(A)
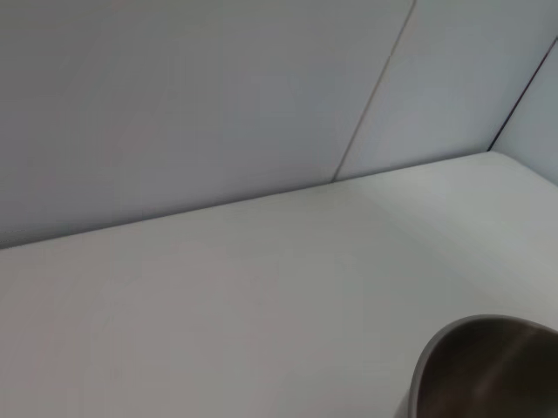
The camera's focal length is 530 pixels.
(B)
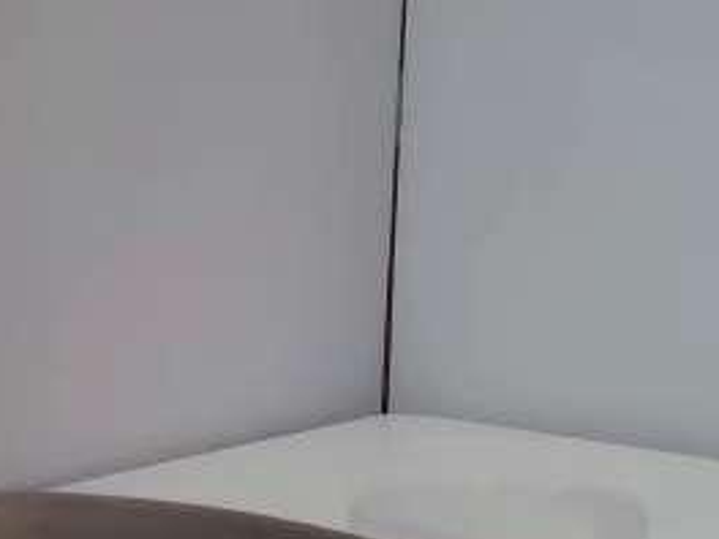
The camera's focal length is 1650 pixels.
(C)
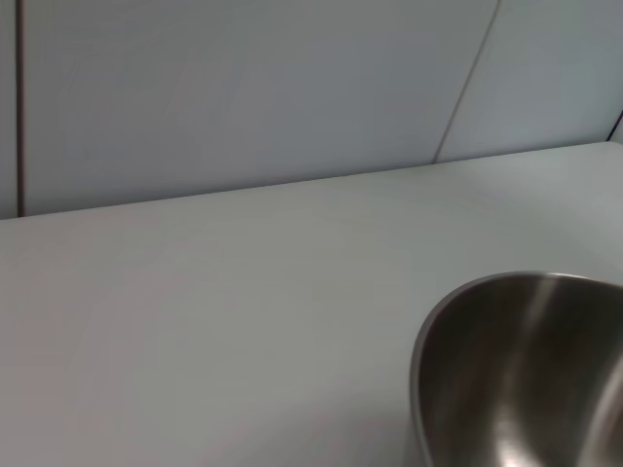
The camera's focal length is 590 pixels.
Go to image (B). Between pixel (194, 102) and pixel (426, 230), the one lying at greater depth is pixel (426, 230).
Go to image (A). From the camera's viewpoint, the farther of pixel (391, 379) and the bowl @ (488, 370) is pixel (391, 379).
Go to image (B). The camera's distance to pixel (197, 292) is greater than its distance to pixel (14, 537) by 46.3 centimetres.
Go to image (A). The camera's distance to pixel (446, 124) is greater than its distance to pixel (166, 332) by 34.2 centimetres.
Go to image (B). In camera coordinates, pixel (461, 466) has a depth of 82.1 centimetres.
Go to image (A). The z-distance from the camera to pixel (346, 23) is 43.3 centimetres.
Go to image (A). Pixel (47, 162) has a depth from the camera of 33.6 centimetres.
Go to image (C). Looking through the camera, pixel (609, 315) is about 29.2 centimetres away.
